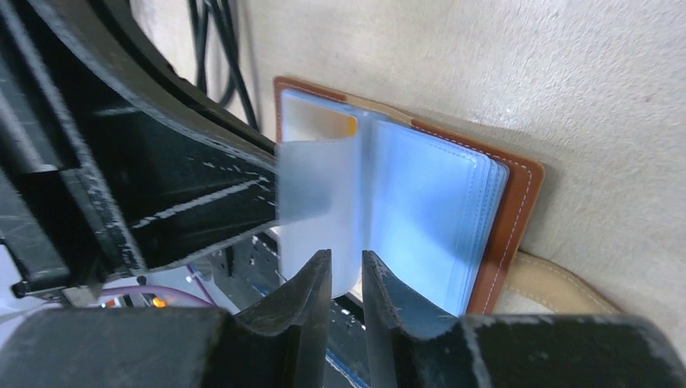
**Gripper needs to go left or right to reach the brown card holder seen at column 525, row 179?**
Right!

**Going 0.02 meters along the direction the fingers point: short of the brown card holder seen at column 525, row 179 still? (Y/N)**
N

